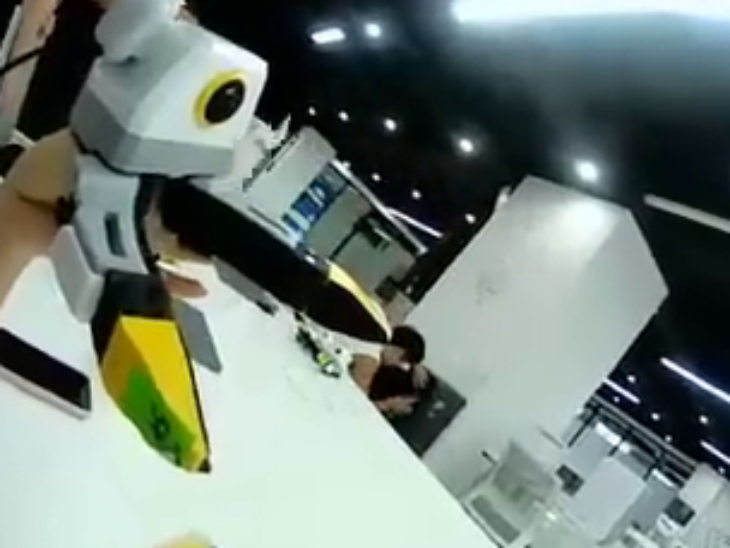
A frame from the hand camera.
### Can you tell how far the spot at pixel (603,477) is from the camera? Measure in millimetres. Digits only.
2173

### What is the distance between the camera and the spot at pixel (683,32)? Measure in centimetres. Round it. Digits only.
194

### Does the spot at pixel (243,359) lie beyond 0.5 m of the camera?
yes

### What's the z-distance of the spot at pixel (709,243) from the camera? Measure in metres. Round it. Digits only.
2.98

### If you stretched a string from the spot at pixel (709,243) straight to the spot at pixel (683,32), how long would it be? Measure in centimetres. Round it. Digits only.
172

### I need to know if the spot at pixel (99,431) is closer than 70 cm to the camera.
yes

